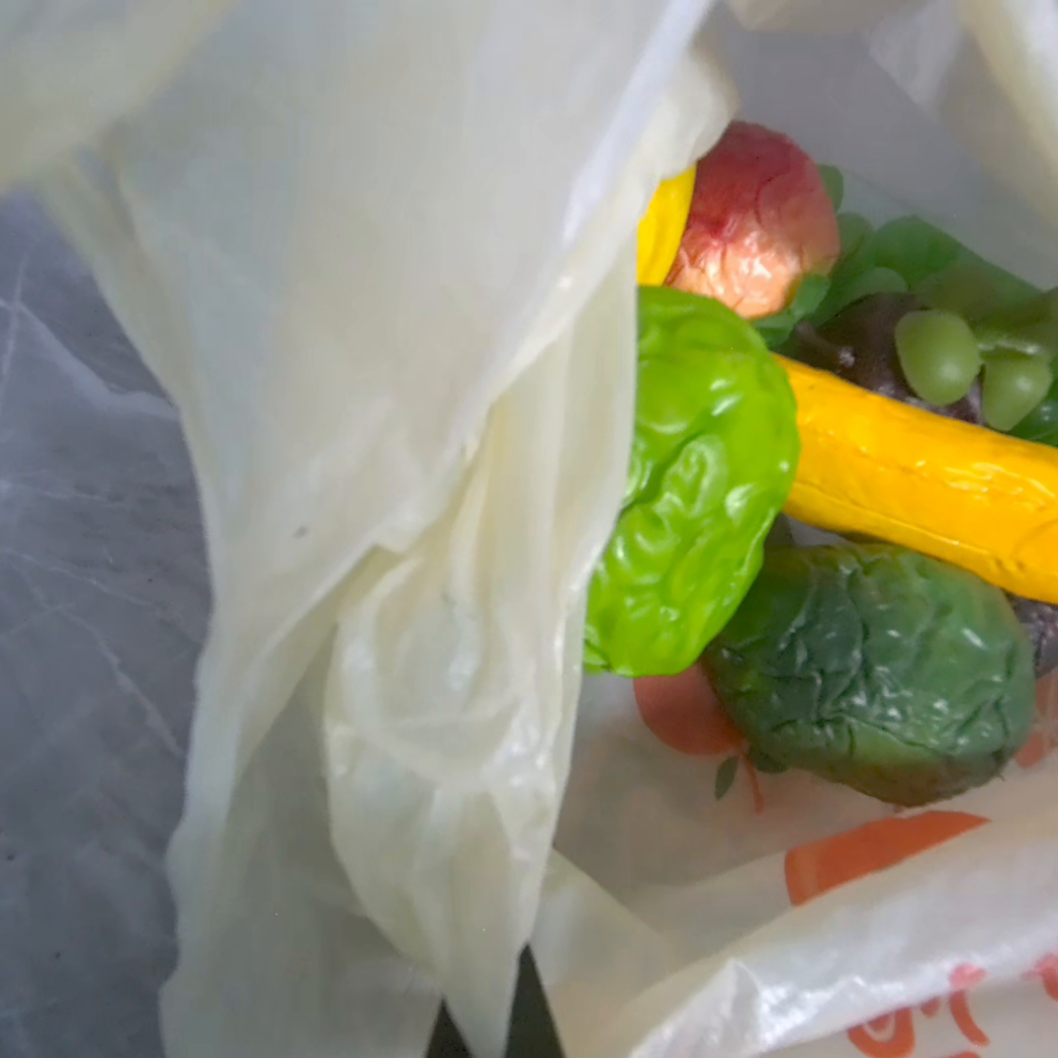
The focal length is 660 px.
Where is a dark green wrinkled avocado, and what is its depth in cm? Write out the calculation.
Pixel: (869, 657)
Endpoints: (845, 783), (904, 547)
Size in the image = √((904 − 845)² + (783 − 547)²) = 243 px
Real size ≈ 4.7 cm
Depth = focal length × real size ÷ size in the image = 660 × 4.7 ÷ 243 = 12.8 cm
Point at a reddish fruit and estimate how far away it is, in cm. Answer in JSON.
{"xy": [764, 228], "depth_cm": 15.2}
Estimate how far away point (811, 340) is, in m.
0.17
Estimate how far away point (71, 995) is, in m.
0.11
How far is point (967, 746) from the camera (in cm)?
12.4
